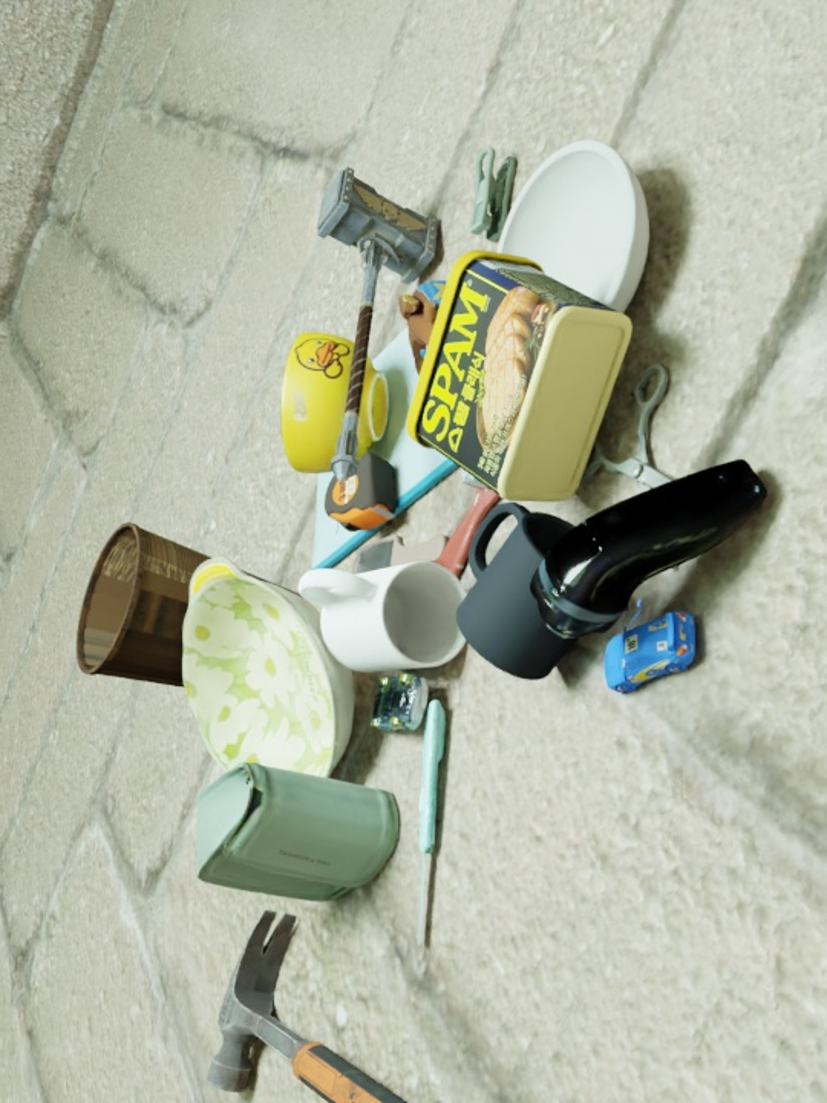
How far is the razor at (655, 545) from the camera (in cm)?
78.0
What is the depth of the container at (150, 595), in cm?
121.7
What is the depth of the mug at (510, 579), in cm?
87.5
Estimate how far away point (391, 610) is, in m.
0.968
